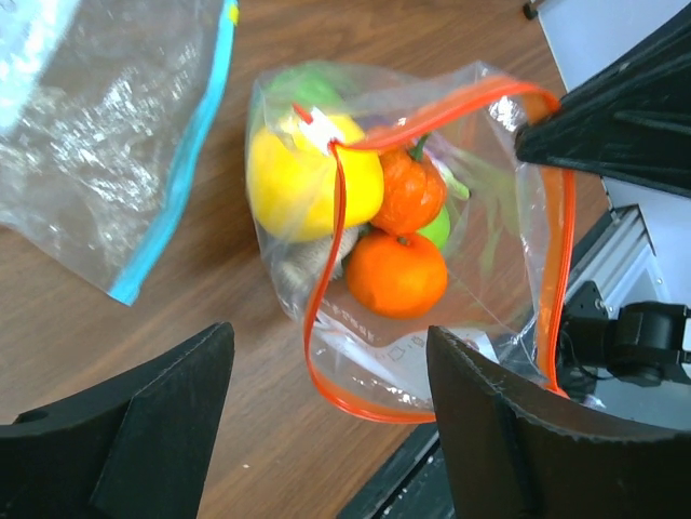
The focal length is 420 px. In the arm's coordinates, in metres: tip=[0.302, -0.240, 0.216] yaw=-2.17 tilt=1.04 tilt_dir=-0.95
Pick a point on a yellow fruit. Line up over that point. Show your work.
Yellow fruit: at (303, 184)
Where the gripper would land: (204, 318)
Gap right in the image ≈ 0.016 m
Gap up in the image ≈ 0.072 m
Image right, in the arm's axes = (cos(yaw), sin(yaw)) = (cos(-2.17), sin(-2.17)) = (-0.564, -0.826)
Image up, in the arm's axes = (-sin(yaw), cos(yaw)) = (0.826, -0.564)
Move = gap right × image right + gap up × image up = 0.016 × (-0.564, -0.826) + 0.072 × (0.826, -0.564) = (0.050, -0.054) m
New position = tip + move = (0.302, -0.240) + (0.050, -0.054) = (0.352, -0.294) m
Distance to move = √(0.050² + (-0.054)²) = 0.074 m
Lined up before the move (within 0.02 m)? 0.074 ≥ 0.02, so no
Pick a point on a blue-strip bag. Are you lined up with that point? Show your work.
Blue-strip bag: at (109, 120)
Where the gripper would land: (204, 318)
Gap right in the image ≈ -0.072 m
Gap up in the image ≈ 0.129 m
Image right, in the arm's axes = (cos(yaw), sin(yaw)) = (cos(-2.17), sin(-2.17)) = (-0.564, -0.826)
Image up, in the arm's axes = (-sin(yaw), cos(yaw)) = (0.826, -0.564)
Move = gap right × image right + gap up × image up = -0.072 × (-0.564, -0.826) + 0.129 × (0.826, -0.564) = (0.147, -0.013) m
New position = tip + move = (0.302, -0.240) + (0.147, -0.013) = (0.449, -0.253) m
Distance to move = √(0.147² + (-0.013)²) = 0.148 m
Lined up (within 0.02 m)? 0.148 ≥ 0.02, so no
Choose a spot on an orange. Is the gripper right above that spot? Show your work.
Orange: at (396, 274)
Where the gripper would land: (204, 318)
Gap right in the image ≈ 0.094 m
Gap up in the image ≈ 0.030 m
Image right, in the arm's axes = (cos(yaw), sin(yaw)) = (cos(-2.17), sin(-2.17)) = (-0.564, -0.826)
Image up, in the arm's axes = (-sin(yaw), cos(yaw)) = (0.826, -0.564)
Move = gap right × image right + gap up × image up = 0.094 × (-0.564, -0.826) + 0.030 × (0.826, -0.564) = (-0.028, -0.095) m
New position = tip + move = (0.302, -0.240) + (-0.028, -0.095) = (0.274, -0.335) m
Distance to move = √((-0.028)² + (-0.095)²) = 0.099 m
Lined up (within 0.02 m)? 0.099 ≥ 0.02, so no
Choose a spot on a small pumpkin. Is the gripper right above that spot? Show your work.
Small pumpkin: at (410, 189)
Where the gripper would land: (204, 318)
Gap right in the image ≈ 0.098 m
Gap up in the image ≈ 0.084 m
Image right, in the arm's axes = (cos(yaw), sin(yaw)) = (cos(-2.17), sin(-2.17)) = (-0.564, -0.826)
Image up, in the arm's axes = (-sin(yaw), cos(yaw)) = (0.826, -0.564)
Move = gap right × image right + gap up × image up = 0.098 × (-0.564, -0.826) + 0.084 × (0.826, -0.564) = (0.014, -0.128) m
New position = tip + move = (0.302, -0.240) + (0.014, -0.128) = (0.316, -0.368) m
Distance to move = √(0.014² + (-0.128)²) = 0.129 m
Lined up (within 0.02 m)? 0.129 ≥ 0.02, so no
